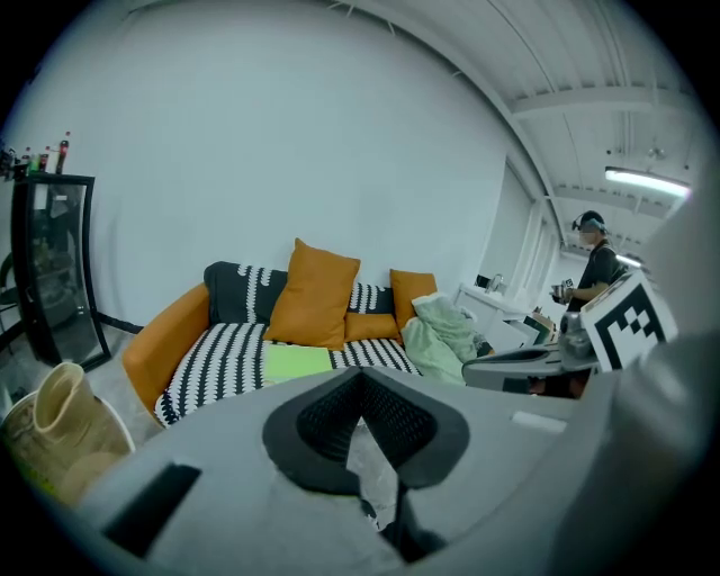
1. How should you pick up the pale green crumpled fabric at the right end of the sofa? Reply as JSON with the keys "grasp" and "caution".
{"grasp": "pinch a raised fold of the fabric and lift slowly", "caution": "avoid catching the sofa cover or nearby cushions along with it"}
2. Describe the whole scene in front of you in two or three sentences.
I'm looking at an indoor room with pale walls, where an orange sofa draped with a black-and-white patterned cover holds several orange cushions. A black glass-doored cabinet stands on the left, and a person in dark clothing and a cap stands in the background on the right. My gripper fills the lower part of the view.
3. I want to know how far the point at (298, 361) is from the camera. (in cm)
60.0
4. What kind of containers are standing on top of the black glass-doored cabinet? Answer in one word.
Bottles
